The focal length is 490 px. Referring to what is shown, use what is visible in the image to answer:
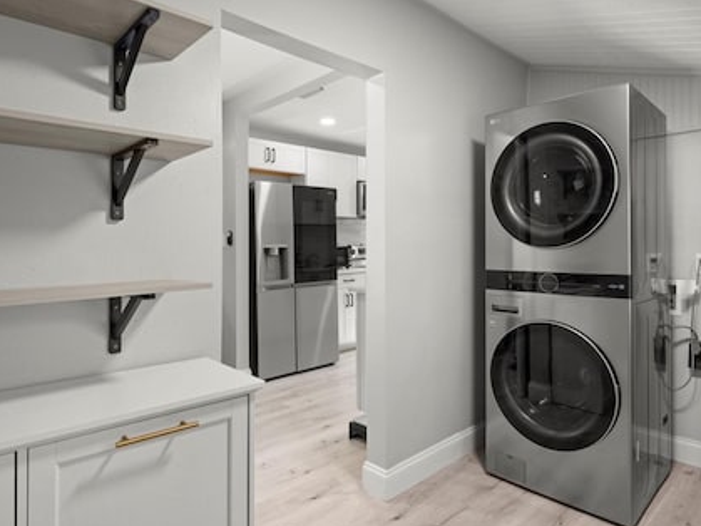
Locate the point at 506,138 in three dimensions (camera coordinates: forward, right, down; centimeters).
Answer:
(232, 76, -61)

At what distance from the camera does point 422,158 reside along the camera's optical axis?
2.42 meters

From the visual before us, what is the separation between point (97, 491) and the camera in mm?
1088

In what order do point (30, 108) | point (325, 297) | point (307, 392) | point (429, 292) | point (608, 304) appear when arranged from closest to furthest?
point (30, 108)
point (608, 304)
point (429, 292)
point (307, 392)
point (325, 297)

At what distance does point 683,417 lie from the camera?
2.59 m

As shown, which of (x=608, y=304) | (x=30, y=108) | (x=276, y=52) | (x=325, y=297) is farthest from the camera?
(x=325, y=297)

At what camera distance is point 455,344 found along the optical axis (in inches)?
104

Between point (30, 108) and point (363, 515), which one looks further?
point (363, 515)

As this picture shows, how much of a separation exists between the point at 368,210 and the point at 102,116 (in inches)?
48.8

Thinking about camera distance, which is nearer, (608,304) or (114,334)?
(114,334)

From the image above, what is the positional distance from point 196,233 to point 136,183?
9.1 inches

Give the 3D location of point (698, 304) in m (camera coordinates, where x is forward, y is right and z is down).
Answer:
(2.53, 1.86, 0.22)

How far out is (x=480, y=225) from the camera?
2.81 meters

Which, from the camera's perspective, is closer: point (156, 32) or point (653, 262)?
point (156, 32)

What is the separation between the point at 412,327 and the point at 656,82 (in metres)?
1.92

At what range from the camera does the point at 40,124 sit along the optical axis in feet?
3.60

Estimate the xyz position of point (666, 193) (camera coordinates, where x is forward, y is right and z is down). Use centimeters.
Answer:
(251, 168, -37)

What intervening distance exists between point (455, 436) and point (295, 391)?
1683 mm

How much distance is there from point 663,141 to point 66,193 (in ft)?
8.36

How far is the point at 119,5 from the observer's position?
3.89 ft

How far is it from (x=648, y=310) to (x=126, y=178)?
2.11 metres

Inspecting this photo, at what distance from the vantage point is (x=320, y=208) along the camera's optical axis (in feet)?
15.3

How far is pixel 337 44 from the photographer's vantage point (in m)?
2.00
